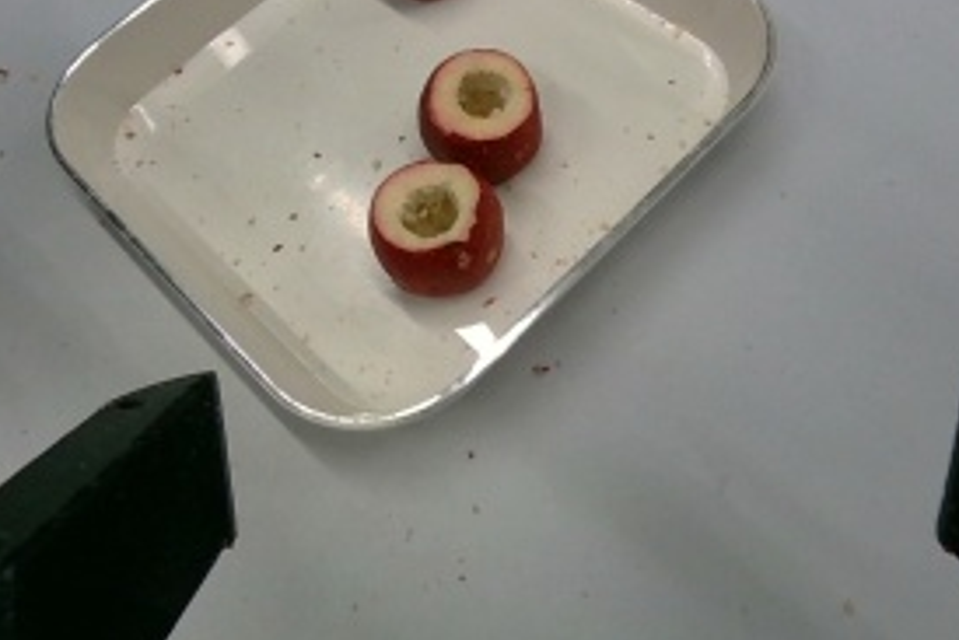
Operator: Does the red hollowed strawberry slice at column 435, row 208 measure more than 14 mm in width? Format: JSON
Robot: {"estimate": true}
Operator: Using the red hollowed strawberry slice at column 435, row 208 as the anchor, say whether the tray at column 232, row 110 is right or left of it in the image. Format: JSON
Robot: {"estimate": "left"}
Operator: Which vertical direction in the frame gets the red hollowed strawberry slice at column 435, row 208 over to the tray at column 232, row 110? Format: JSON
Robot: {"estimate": "up"}
